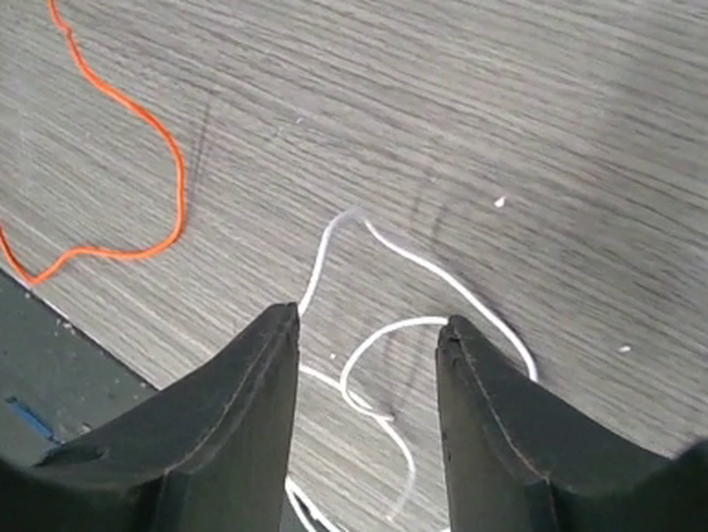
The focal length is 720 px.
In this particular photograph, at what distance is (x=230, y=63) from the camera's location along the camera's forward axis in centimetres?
23.3

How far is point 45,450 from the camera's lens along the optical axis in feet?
1.107

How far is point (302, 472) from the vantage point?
9.93 inches

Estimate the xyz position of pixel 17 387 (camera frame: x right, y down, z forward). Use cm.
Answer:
(-15.7, 5.7, 34.3)

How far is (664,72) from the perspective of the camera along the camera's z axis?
16.2 centimetres

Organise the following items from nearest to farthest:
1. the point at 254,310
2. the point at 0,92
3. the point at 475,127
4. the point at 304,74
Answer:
the point at 475,127
the point at 304,74
the point at 254,310
the point at 0,92

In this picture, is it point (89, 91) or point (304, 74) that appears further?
point (89, 91)

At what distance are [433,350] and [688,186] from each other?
8.5 cm

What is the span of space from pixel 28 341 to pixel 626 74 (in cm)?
27.9

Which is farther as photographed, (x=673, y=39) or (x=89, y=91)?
(x=89, y=91)

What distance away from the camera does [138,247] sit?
0.276 metres

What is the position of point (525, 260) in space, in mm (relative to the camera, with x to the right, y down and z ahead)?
(46, -2, 191)

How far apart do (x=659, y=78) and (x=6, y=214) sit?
0.276 metres

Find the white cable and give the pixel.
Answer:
(394, 326)

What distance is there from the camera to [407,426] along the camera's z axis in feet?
0.733

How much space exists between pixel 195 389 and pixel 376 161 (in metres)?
0.122

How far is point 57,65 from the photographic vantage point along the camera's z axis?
11.09 inches

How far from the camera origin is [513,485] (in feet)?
0.229
